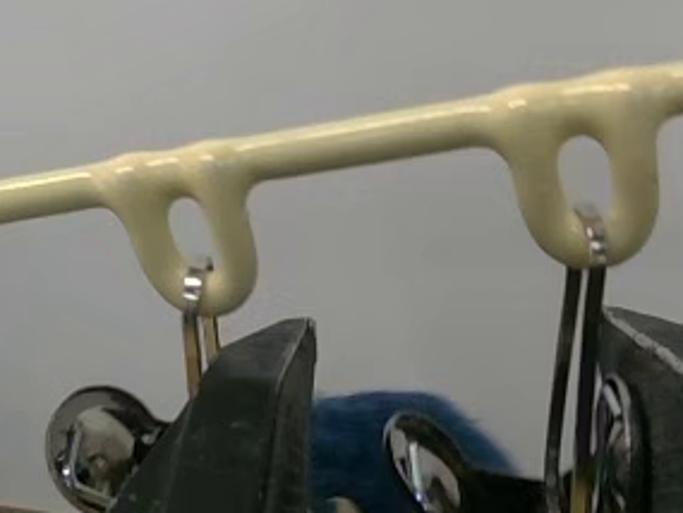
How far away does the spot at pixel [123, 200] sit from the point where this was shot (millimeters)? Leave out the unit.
134
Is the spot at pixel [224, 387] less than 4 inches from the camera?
yes
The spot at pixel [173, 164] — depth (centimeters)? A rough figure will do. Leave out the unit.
12
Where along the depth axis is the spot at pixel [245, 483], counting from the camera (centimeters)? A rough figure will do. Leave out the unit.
7
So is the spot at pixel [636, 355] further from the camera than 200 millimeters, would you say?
no
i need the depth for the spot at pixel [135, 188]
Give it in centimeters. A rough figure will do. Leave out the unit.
12
